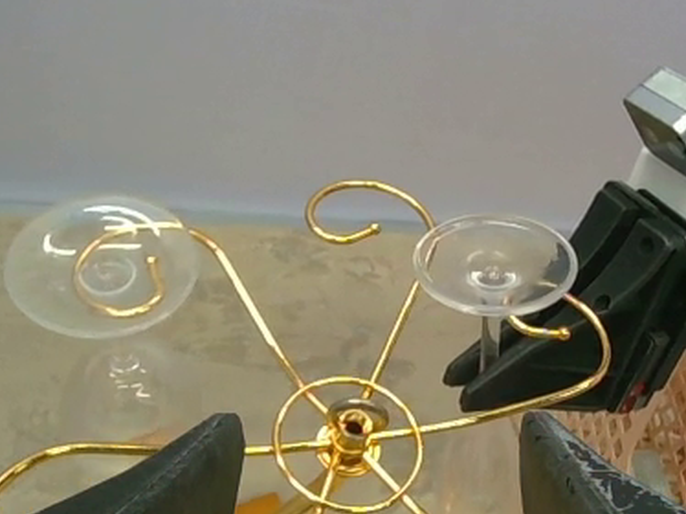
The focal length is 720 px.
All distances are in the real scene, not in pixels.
**How far are the point at (125, 272) and the point at (79, 17) from each other?**
423 millimeters

**Give the depth of the point at (125, 272) relative to the camera.**
282 millimeters

**the point at (285, 331) vs the point at (116, 294), which is further away**
the point at (285, 331)

**Work out how far the point at (274, 186) is from the camera's viewpoint.**
795 millimeters

**does the camera sit more than 2000 millimeters from the point at (184, 138)
Yes or no?**
no

**what depth is the point at (430, 469) at**
622 millimeters

**Less than 900 millimeters between the lens and the point at (79, 17)? Yes or no?**
yes

**In the actual world, the point at (430, 469) is how far from the point at (285, 331)?**
190 millimeters

